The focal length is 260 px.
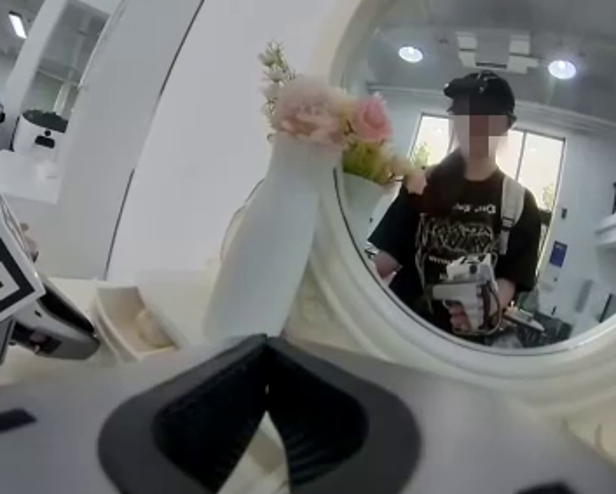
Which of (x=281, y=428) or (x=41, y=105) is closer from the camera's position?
(x=281, y=428)

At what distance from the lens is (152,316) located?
278 millimetres

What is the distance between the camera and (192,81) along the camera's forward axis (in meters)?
0.627

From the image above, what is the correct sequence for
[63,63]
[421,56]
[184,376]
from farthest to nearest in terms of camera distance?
[63,63] > [421,56] > [184,376]

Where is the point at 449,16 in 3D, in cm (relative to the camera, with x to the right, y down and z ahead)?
(20.5, -30.3, 26.0)

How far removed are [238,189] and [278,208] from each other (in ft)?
0.692

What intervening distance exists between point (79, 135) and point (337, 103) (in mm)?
886

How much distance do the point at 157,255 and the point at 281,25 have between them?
0.620m

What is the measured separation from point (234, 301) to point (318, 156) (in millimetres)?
164

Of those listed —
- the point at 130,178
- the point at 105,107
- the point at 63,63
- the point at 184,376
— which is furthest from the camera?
the point at 63,63

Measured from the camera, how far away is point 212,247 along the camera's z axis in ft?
1.533

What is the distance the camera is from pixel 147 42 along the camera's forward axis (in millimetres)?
641

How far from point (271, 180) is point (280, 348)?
18.6cm

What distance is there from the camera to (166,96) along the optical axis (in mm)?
727

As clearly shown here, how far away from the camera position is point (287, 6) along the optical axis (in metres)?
0.399

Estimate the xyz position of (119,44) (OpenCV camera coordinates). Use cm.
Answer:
(-61.1, -65.8, 57.5)

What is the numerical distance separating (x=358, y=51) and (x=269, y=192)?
269mm

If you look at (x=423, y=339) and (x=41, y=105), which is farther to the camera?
(x=41, y=105)

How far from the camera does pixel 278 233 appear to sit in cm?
25.0

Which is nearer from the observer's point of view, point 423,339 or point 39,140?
point 423,339

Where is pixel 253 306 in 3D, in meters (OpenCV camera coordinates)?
(-0.052, 0.059, 0.254)

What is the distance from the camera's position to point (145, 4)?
0.566m

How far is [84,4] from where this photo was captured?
1.439 meters
